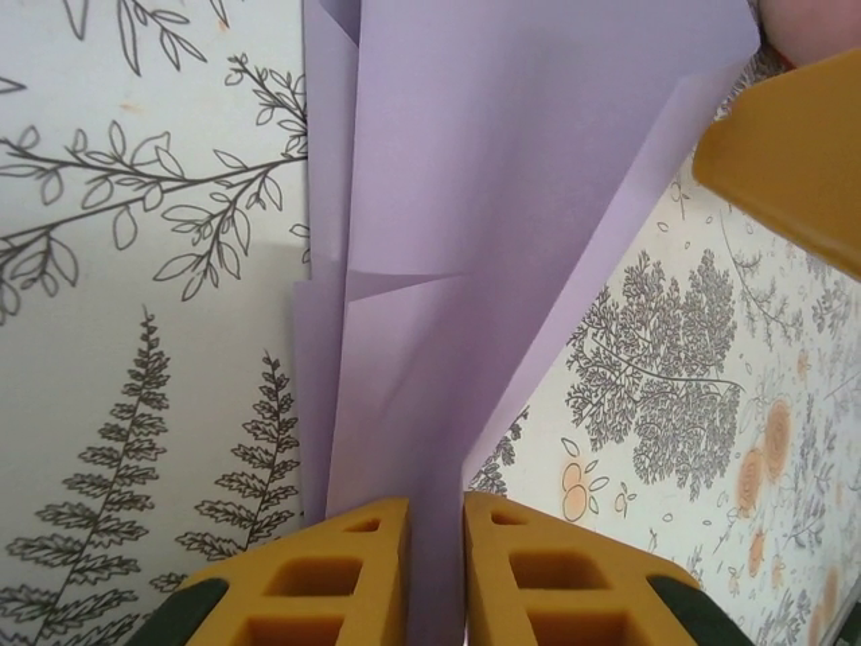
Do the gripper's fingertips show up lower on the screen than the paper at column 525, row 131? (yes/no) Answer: Yes
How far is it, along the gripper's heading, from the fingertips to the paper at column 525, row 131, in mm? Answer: 32 mm
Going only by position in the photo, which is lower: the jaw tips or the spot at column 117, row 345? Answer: The jaw tips
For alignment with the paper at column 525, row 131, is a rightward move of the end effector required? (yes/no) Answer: Yes
